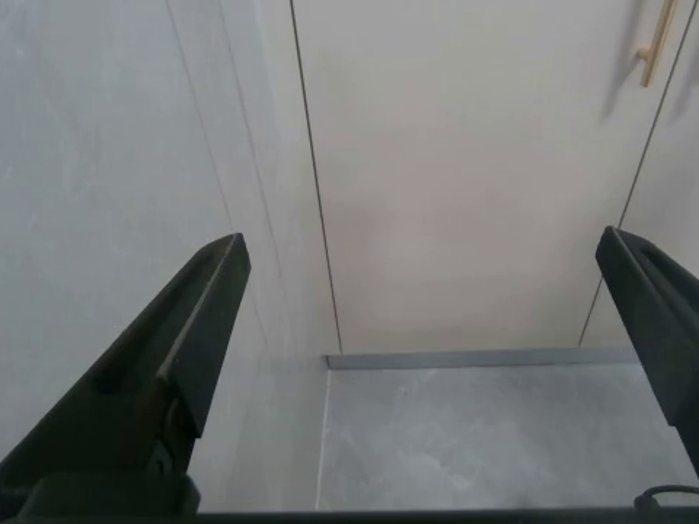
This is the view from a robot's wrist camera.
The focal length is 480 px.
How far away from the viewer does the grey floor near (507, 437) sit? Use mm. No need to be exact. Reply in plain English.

The image puts the grey floor near (507, 437) at a depth of 791 millimeters.

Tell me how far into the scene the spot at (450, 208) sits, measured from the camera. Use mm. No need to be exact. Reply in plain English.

From where the picture was taken, the spot at (450, 208) is about 614 millimeters away.

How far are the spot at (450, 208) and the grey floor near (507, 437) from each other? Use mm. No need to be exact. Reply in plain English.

Going straight from the spot at (450, 208) to the grey floor near (507, 437) covers 434 millimeters.

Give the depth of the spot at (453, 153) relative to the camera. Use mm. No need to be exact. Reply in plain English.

The spot at (453, 153) appears at a camera distance of 562 millimeters.

